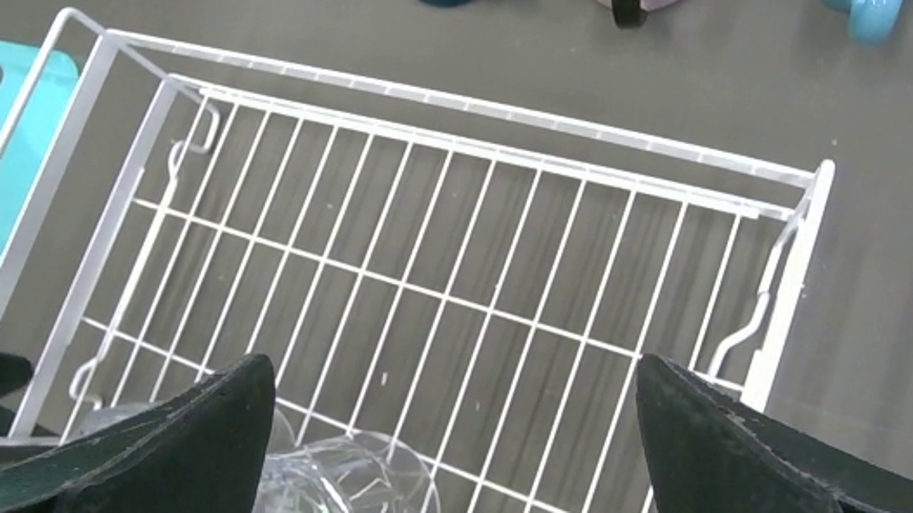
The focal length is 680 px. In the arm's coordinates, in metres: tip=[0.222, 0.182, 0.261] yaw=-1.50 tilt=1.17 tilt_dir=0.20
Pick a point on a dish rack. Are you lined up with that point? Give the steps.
Dish rack: pixel (454, 271)
Spot straight below the gripper: (585, 428)
Gap right in the image ≈ -0.075 m
Gap up in the image ≈ 0.095 m
Image right, in the arm's axes = (cos(yaw), sin(yaw)) = (cos(-1.50), sin(-1.50)) = (0.071, -0.997)
Image up, in the arm's axes = (-sin(yaw), cos(yaw)) = (0.997, 0.071)
Move = gap right × image right + gap up × image up = -0.075 × (0.071, -0.997) + 0.095 × (0.997, 0.071) = (0.089, 0.082) m
Goal = tip + move = (0.222, 0.182) + (0.089, 0.082) = (0.311, 0.264) m
Distance to move = √(0.089² + 0.082²) = 0.121 m
Lined up (within 0.02 m)? 0.121 ≥ 0.02, so no
